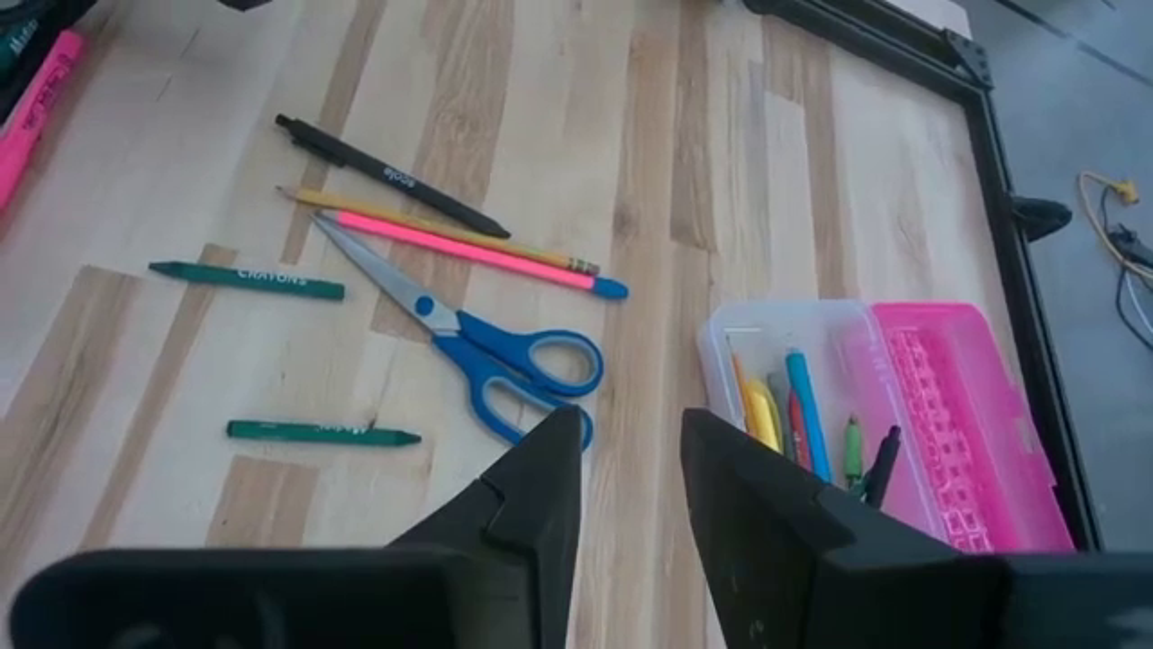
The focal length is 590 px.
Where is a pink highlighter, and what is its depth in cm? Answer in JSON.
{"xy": [33, 107], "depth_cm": 28.5}
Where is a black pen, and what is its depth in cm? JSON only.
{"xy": [310, 137], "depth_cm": 32.9}
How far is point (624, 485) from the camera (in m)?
0.336
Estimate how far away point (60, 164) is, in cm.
28.2
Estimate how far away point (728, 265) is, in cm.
42.5
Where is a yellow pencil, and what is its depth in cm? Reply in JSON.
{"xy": [321, 199], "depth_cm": 32.2}
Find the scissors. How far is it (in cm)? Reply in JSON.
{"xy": [490, 352], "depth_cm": 32.5}
